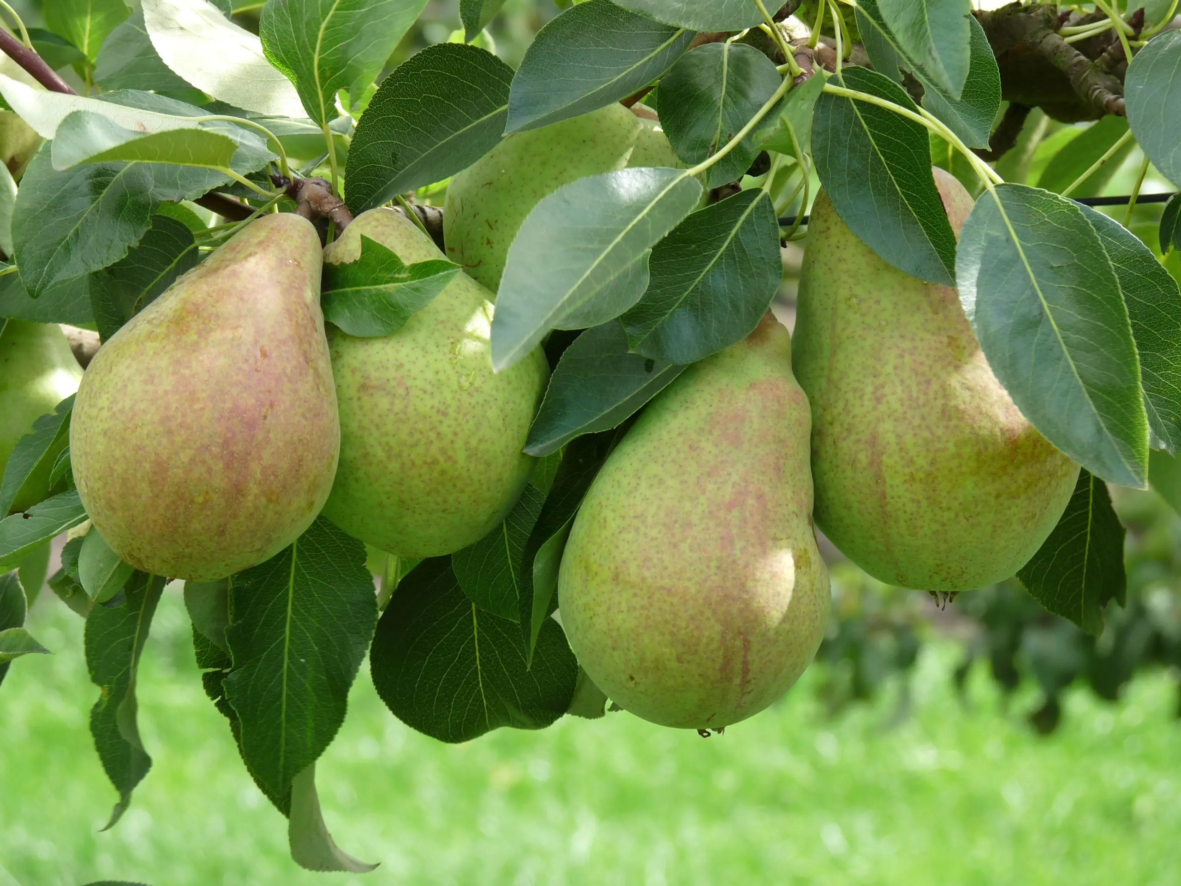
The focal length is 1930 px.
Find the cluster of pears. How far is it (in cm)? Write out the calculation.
Location: (658, 502)
Opposite edges: (84, 389), (1069, 488)
Span in the image = √((1069 − 84)² + (488 − 389)²) = 990 px
Physical span ≈ 26.2 cm
Depth = focal length × physical span / span in the image = 1930 × 26.2 / 990 = 51.1 cm
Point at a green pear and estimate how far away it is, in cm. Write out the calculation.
Location: (914, 421)
Opposite edges: (822, 194), (981, 583)
Span in the image = √((981 − 822)² + (583 − 194)²) = 420 px
Physical span ≈ 11.4 cm
Depth = focal length × physical span / span in the image = 1930 × 11.4 / 420 = 52.4 cm
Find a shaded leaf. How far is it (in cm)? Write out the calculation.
Location: (1056, 326)
Opposite edges: (997, 187), (1127, 484)
Span in the image = √((1127 − 997)² + (484 − 187)²) = 324 px
Physical span ≈ 8.2 cm
Depth = focal length × physical span / span in the image = 1930 × 8.2 / 324 = 48.8 cm
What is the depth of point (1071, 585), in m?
0.64
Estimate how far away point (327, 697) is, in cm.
57.8
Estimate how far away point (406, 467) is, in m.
0.50
